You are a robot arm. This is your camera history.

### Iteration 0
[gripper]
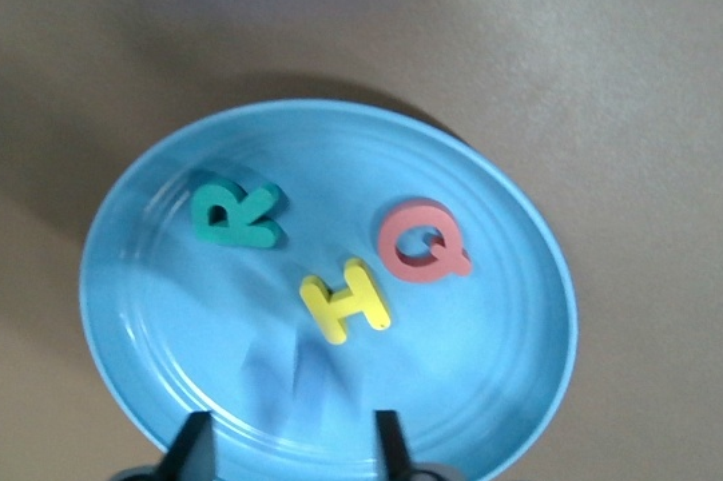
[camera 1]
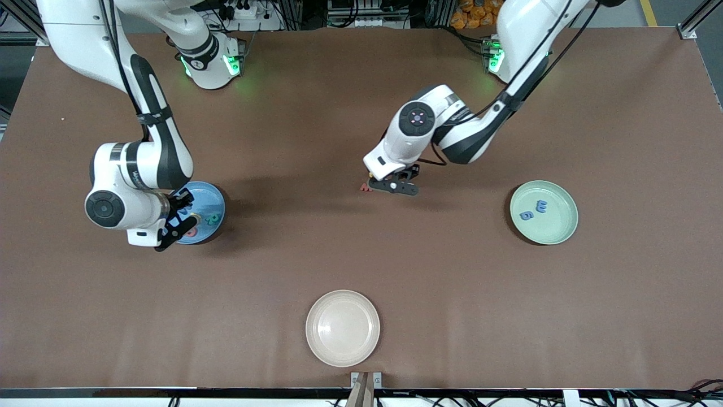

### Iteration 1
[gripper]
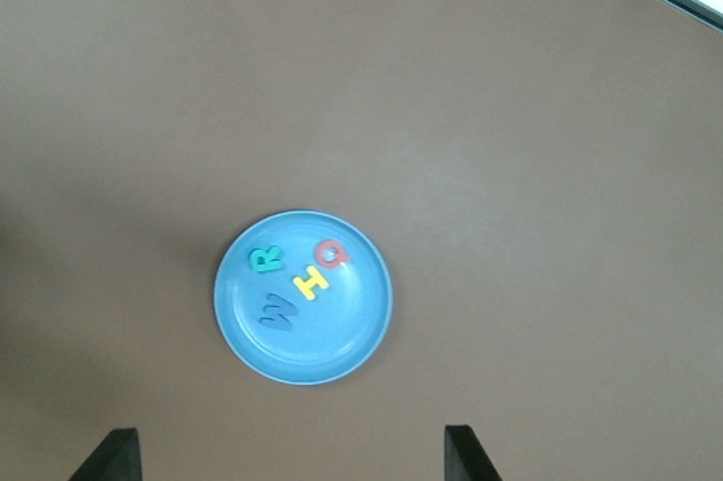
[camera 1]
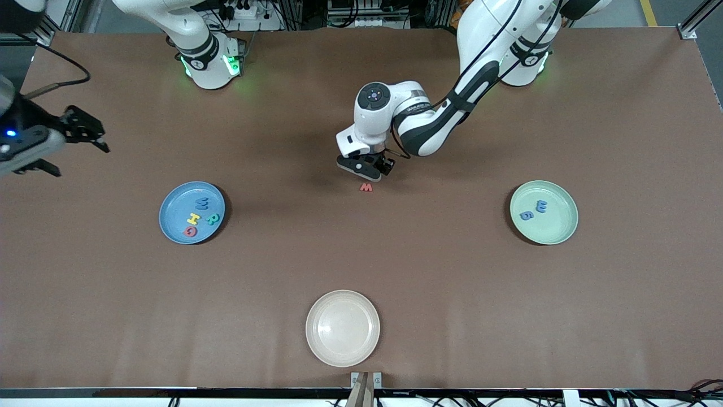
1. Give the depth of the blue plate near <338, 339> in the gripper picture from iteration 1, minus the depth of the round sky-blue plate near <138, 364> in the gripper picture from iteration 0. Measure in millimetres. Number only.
361
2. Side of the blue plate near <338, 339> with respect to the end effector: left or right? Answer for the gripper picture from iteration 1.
right
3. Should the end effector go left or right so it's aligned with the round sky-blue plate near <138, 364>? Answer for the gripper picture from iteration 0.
left
